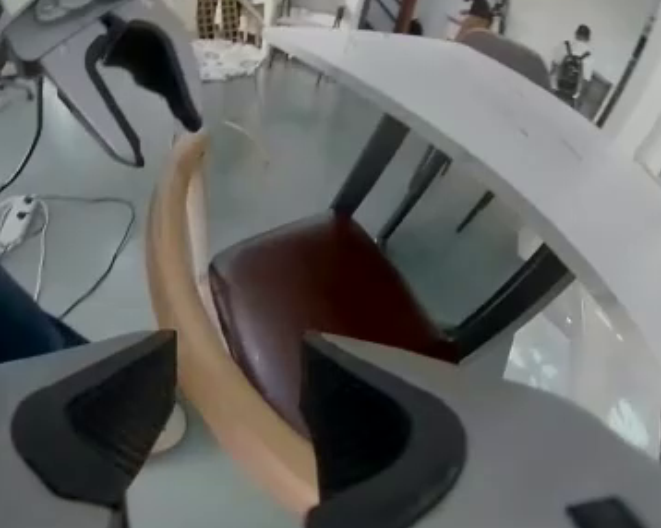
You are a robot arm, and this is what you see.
the depth at the spot at pixel (x=322, y=189)? (Unit: m) Answer in JSON. Answer: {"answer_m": 1.260}
So how far away from us is the spot at pixel (x=216, y=198) in this picture? (Unit: m) Answer in JSON. Answer: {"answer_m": 1.033}
Looking at this photo, is the spot at pixel (x=288, y=63) farther from the camera than the spot at pixel (x=156, y=15)? Answer in JSON. Answer: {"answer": true}
Find the depth of the spot at pixel (x=74, y=67). (Unit: m) Answer in JSON. Answer: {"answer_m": 0.088}
Looking at this photo, what's the depth of the spot at pixel (x=261, y=213)? (Unit: m) Answer in JSON. Answer: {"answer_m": 1.073}
Compute the depth of the spot at pixel (x=137, y=98) in camera coordinates. (Unit: m) Answer in JSON. Answer: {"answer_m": 1.202}
